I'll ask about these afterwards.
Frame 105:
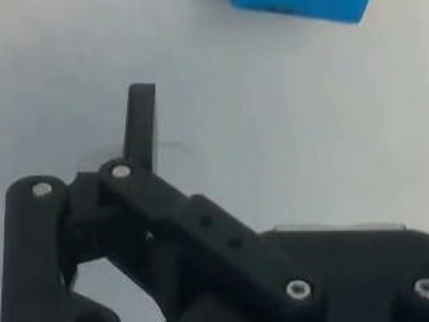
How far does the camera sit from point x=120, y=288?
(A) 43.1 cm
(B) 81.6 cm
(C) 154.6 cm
(A)
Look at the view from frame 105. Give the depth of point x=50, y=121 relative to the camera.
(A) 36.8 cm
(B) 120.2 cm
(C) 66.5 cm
(A)
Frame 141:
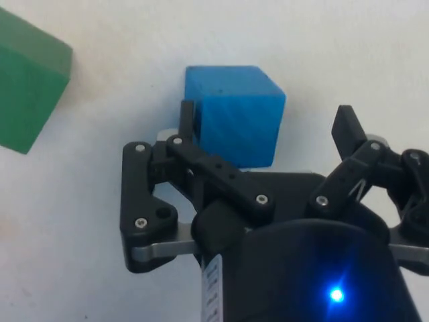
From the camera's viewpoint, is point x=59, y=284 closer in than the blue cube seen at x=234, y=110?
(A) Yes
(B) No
(B)
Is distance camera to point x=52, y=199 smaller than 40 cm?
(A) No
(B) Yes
(B)
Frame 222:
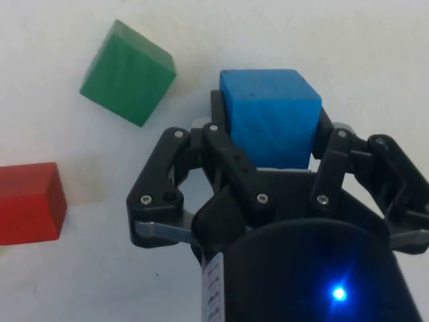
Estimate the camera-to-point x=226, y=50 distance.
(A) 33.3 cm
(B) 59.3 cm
(A)
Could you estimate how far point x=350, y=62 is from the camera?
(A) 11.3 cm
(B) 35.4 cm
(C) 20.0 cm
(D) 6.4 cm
(B)
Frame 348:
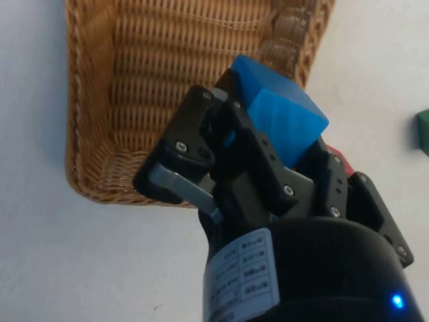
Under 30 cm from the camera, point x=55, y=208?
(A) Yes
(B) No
(B)
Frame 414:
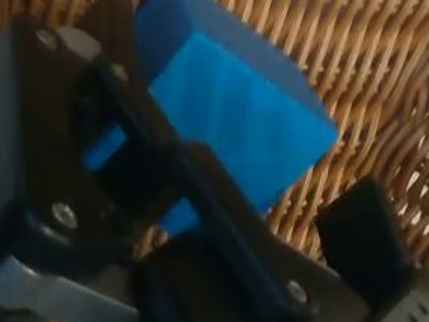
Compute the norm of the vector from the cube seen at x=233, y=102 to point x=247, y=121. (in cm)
0.7 cm
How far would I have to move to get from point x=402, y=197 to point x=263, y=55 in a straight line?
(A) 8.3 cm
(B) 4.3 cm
(A)
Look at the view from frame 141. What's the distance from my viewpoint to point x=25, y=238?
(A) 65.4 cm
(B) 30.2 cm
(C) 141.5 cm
(B)
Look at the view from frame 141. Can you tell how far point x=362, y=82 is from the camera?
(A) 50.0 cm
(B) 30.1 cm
(B)
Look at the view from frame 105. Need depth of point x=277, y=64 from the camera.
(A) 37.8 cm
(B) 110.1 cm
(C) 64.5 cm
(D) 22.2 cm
(A)
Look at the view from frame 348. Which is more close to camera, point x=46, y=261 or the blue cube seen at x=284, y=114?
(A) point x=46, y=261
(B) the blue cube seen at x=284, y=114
(B)
